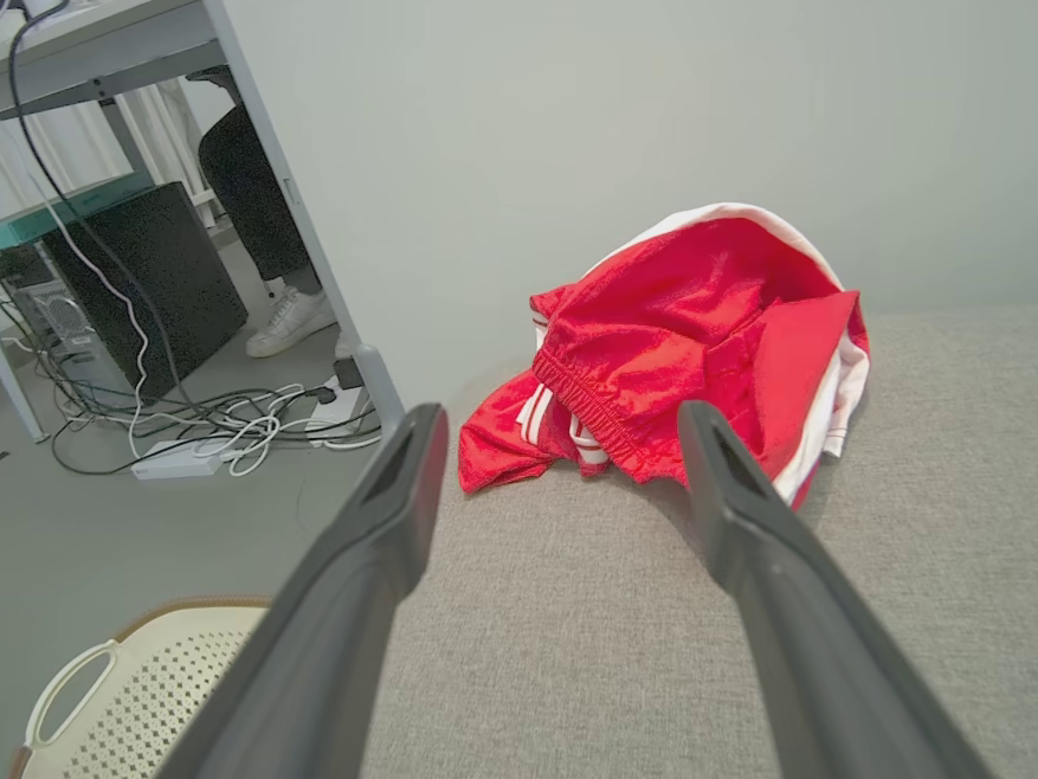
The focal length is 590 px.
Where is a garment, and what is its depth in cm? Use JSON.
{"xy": [683, 354], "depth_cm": 33.2}
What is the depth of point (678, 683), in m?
0.228
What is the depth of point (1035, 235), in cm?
63.4
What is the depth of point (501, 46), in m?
0.644
